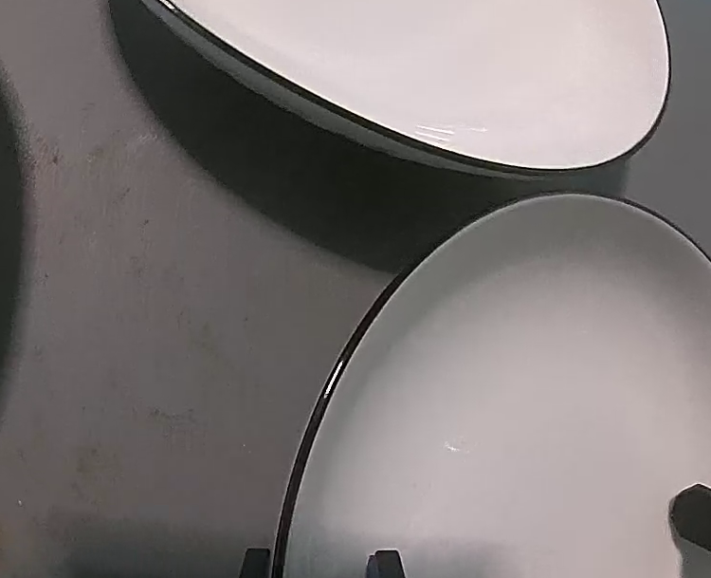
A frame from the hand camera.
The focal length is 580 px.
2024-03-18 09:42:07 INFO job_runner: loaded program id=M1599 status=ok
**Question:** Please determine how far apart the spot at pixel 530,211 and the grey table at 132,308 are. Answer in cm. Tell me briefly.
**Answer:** roughly 8.0 cm

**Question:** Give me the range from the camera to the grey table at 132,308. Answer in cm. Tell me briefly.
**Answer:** Maybe 10.7 cm.

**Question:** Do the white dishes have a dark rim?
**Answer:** Yes, both white dishes have a thin dark rim.

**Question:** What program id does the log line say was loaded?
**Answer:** The log line gives the program id as M1599.

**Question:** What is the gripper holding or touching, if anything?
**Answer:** The gripper doesn't appear to be holding anything, though its dark tips are close to the lower dish.

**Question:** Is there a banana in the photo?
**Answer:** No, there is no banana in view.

